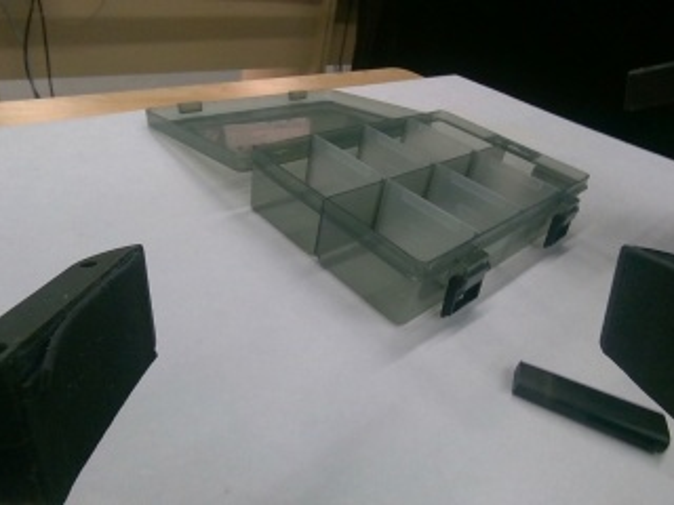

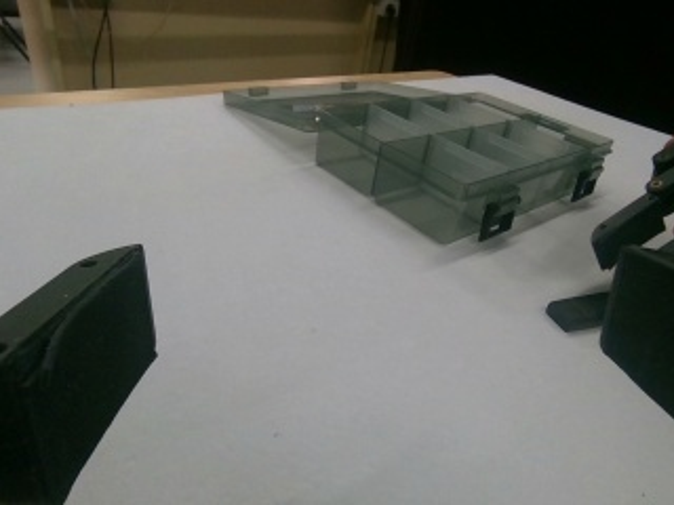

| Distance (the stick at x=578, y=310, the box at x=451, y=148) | 12.7 cm. |
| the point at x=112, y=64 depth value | 141.0 cm. |
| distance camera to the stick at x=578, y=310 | 23.2 cm. |
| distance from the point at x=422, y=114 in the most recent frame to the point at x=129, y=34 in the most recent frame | 137.5 cm. |
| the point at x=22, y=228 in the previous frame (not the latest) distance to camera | 23.5 cm. |
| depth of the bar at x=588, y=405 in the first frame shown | 19.5 cm. |
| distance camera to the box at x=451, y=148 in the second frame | 30.0 cm. |
